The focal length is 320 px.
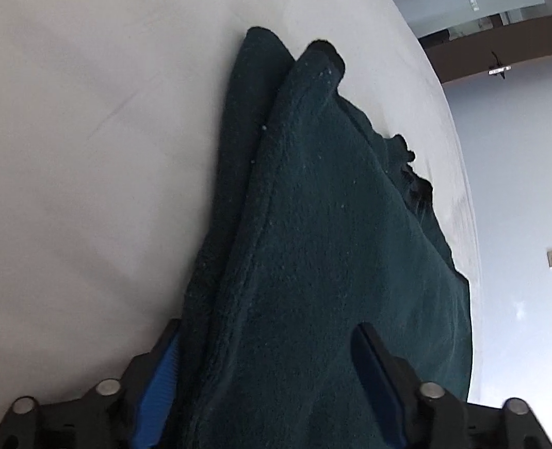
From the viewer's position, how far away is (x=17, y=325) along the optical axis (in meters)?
0.060

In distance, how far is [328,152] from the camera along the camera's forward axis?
0.168 m

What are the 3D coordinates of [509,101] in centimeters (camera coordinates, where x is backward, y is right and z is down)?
(-157.2, 156.5, -84.8)

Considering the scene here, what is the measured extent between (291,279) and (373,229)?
0.264 ft

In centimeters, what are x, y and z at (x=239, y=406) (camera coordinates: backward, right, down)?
(-9.9, -1.3, 6.5)

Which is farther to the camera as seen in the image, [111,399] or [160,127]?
[160,127]

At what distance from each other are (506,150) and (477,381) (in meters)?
1.535

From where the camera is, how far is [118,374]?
0.079m

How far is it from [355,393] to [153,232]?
135mm

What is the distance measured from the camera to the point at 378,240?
191 mm

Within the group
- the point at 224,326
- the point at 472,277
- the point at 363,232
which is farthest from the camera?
the point at 472,277

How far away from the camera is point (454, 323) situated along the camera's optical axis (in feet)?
1.080

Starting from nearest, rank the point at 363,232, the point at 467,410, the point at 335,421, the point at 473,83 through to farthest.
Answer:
the point at 467,410 → the point at 335,421 → the point at 363,232 → the point at 473,83

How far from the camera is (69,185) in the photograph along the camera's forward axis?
8.0cm

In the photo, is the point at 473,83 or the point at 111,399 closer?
the point at 111,399

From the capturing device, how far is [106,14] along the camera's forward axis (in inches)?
3.76

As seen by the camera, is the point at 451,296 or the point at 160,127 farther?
the point at 451,296

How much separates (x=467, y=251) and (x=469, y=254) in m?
0.022

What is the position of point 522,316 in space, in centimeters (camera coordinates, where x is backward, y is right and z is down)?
(-111.4, 117.9, 41.2)

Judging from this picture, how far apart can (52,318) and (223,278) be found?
5.9cm

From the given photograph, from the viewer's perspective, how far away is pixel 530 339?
40.78 inches

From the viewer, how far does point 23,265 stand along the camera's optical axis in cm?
6.5

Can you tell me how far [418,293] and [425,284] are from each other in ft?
0.071
